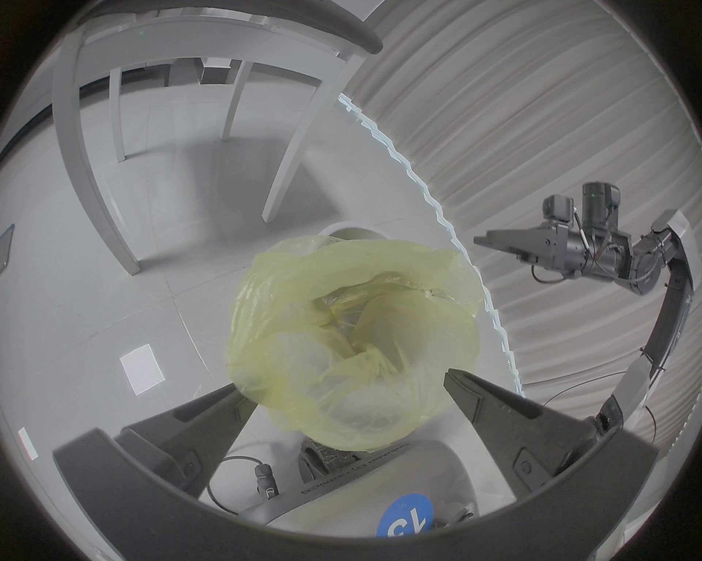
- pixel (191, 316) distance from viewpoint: 29cm.
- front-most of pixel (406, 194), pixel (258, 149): Pixel (258, 149).
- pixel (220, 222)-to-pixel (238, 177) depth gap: 7cm.
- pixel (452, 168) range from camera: 110cm.
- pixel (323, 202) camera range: 61cm.
